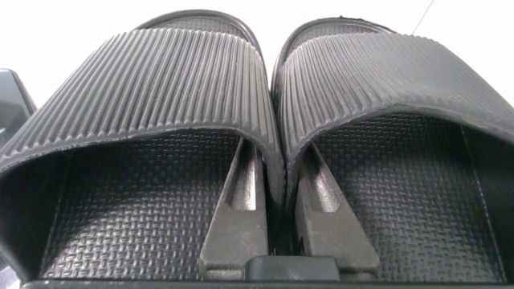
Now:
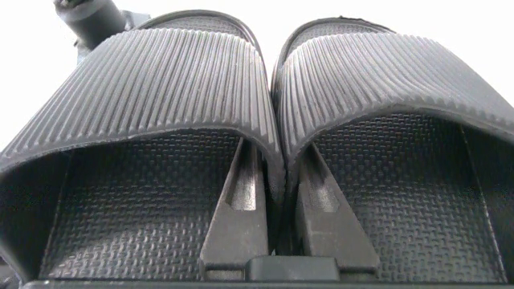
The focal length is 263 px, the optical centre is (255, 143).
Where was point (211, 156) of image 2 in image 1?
moved
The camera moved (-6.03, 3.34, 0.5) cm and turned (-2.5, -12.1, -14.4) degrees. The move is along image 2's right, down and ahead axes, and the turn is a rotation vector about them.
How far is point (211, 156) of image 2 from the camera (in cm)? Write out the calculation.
Same point in image 1: it moved, so can't triangulate
Depth ≈ 11.0 cm
